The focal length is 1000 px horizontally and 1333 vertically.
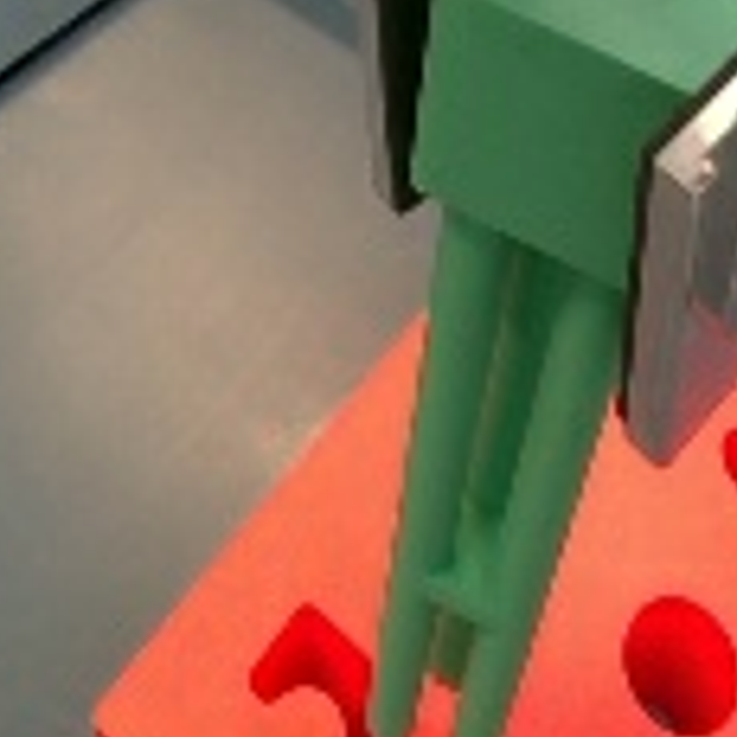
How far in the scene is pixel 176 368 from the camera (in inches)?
15.55

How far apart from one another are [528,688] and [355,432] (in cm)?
8.4

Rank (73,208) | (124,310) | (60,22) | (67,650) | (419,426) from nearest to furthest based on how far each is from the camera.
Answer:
(419,426), (67,650), (124,310), (73,208), (60,22)

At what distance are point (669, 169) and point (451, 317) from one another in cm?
6.4

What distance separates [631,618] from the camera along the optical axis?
290mm

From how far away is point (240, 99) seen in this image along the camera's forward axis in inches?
18.72

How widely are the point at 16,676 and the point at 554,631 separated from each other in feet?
0.563

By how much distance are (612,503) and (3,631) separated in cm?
19.9

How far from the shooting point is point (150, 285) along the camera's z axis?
415 millimetres

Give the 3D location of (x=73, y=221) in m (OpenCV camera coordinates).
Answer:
(-0.119, -0.044, 0.431)

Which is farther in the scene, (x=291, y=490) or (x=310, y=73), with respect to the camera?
(x=310, y=73)

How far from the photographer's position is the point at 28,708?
32.4 cm

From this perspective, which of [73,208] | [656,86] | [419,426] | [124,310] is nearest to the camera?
[656,86]

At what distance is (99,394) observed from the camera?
0.387 m

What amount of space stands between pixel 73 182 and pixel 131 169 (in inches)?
0.93

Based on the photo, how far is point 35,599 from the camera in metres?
0.343

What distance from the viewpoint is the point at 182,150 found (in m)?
0.456

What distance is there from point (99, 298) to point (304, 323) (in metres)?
0.080

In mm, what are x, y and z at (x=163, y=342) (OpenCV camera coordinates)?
(-78, -7, 401)

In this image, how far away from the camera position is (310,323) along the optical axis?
16.12 inches

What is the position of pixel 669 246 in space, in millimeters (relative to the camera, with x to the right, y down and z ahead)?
(33, -10, 106)

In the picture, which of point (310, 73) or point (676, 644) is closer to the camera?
point (676, 644)

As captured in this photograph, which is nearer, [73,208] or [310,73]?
[73,208]
